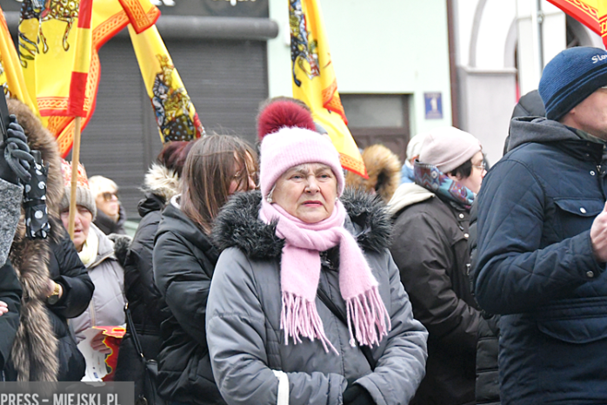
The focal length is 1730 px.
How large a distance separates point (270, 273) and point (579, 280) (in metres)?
1.01

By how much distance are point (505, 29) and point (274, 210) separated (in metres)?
21.9

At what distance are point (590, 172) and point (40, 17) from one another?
18.9ft

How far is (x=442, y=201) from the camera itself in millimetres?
8329

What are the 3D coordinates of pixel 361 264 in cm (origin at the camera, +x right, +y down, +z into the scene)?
(19, 20, 559)

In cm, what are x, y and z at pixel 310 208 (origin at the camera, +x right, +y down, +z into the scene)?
(2, 2, 574)

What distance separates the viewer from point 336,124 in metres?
11.8

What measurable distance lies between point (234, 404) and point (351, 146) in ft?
20.9

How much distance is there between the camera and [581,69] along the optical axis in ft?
18.9

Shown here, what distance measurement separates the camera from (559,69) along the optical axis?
5.84 metres

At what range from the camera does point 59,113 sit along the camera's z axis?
34.0ft

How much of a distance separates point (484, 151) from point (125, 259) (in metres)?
18.5

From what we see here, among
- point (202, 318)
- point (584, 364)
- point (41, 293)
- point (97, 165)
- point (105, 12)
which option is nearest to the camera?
point (584, 364)

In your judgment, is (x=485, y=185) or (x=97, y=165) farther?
(x=97, y=165)

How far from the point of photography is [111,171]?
78.2ft

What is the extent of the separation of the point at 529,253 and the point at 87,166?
18621 mm

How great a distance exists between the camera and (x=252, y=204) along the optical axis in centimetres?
597

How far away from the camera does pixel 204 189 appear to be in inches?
281

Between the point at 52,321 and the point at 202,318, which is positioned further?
the point at 52,321

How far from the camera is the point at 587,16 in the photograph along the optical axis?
6650 millimetres

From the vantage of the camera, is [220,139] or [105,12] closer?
[220,139]

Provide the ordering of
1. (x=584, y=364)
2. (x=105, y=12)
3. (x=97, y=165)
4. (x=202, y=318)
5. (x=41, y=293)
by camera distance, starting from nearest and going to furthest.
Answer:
(x=584, y=364)
(x=202, y=318)
(x=41, y=293)
(x=105, y=12)
(x=97, y=165)

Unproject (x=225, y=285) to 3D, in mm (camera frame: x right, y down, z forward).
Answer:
(-247, 262, 5480)
